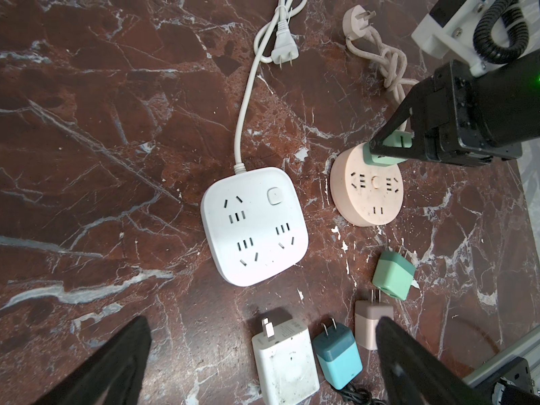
The distance from the fingertips to the round pink power strip at (367, 191) is 0.235 m.
Looking through the camera, the blue plug at (335, 346) is about 0.242 m away.
The distance between the lens and the white square power strip at (252, 215) is 0.220 m.
The distance from the fingertips to the green plug at (394, 274) is 0.255 m.
In this image, the white square power strip at (252, 215) sits on the gripper's left.
